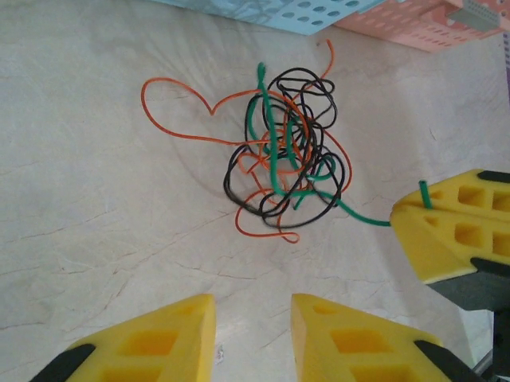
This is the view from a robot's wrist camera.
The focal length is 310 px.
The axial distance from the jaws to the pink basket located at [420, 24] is 253 millimetres.
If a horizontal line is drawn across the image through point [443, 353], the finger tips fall above it.
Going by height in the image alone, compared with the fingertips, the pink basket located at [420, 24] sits higher.
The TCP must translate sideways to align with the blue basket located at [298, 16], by 33 millimetres to the right.
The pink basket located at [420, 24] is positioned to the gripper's right.
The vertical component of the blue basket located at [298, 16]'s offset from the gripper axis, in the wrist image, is 88 millimetres up.
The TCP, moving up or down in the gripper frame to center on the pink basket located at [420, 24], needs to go 86 millimetres up.
